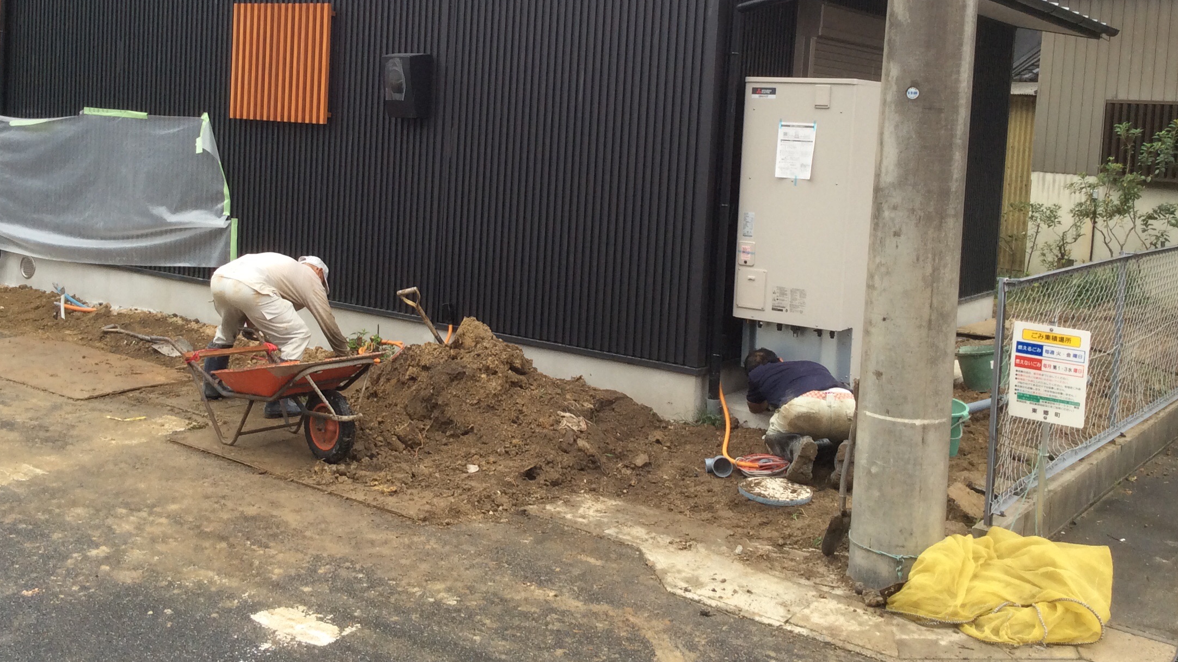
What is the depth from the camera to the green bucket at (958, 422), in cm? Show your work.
Edges: (958, 399), (955, 456)
Physical size across the view ≈ 34.5 cm
Size in the image = sqrt((958 - 955)^2 + (456 - 399)^2) = 57 px
Focal length ≈ 1130 px
Depth = focal length * physical size / size in the image = 1130 * 34.5 / 57 = 683.9 cm
